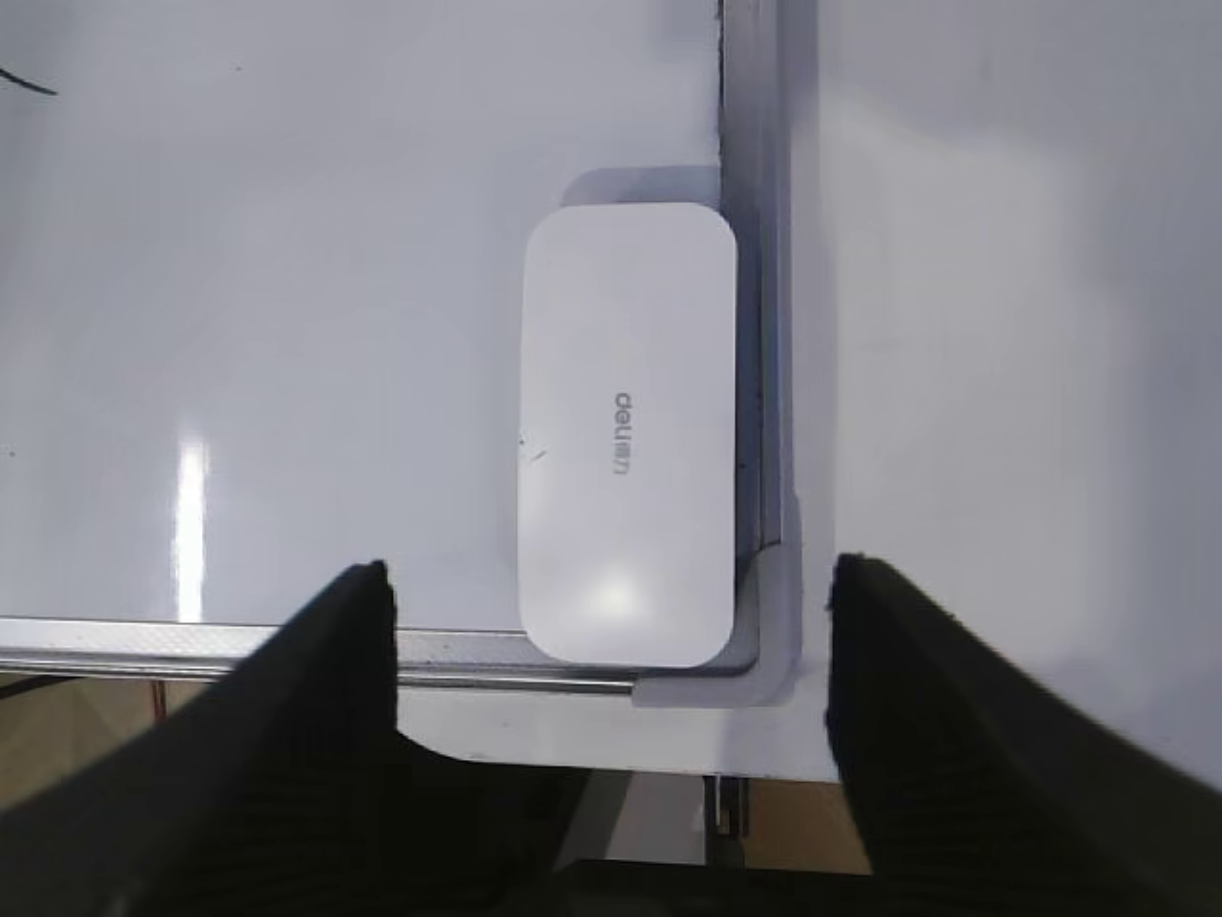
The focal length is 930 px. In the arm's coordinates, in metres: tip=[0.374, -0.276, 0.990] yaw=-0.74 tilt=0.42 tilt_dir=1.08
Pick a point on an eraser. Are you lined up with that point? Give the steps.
Eraser: at (629, 430)
Where the gripper would land: (652, 507)
Error right in the image ≈ -0.006 m
Error up in the image ≈ 0.022 m
Image right, in the arm's axes = (cos(yaw), sin(yaw)) = (cos(-0.74), sin(-0.74)) = (0.738, -0.674)
Image up, in the arm's axes = (-sin(yaw), cos(yaw)) = (0.674, 0.738)
Move = error right × image right + error up × image up = -0.006 × (0.738, -0.674) + 0.022 × (0.674, 0.738) = (0.010, 0.020) m
New position = tip + move = (0.374, -0.276) + (0.010, 0.020) = (0.384, -0.256) m
Length of the move = √(0.010² + 0.020²) = 0.022 m
Lined up (within 0.02 m)? 0.022 ≥ 0.02, so no
